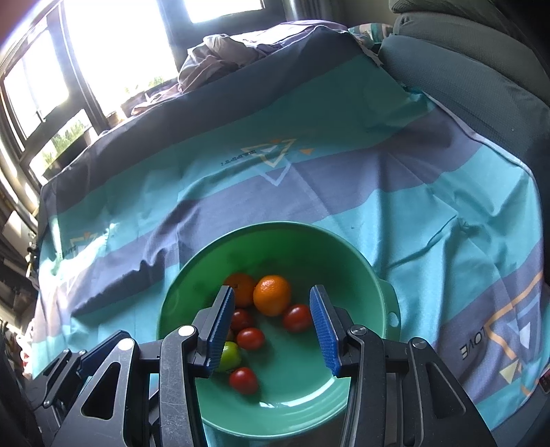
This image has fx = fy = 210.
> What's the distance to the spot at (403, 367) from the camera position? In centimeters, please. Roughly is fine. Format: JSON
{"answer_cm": 6}
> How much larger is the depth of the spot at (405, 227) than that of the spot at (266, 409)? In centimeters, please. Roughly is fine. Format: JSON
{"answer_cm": 12}
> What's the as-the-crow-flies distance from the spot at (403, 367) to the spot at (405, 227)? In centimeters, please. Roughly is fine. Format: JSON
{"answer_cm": 27}
